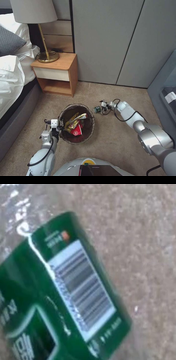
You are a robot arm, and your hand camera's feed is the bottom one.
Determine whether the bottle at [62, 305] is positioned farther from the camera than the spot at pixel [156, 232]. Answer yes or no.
No
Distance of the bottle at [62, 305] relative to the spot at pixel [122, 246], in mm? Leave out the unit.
98
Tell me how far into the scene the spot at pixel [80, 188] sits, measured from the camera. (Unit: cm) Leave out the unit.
22.2
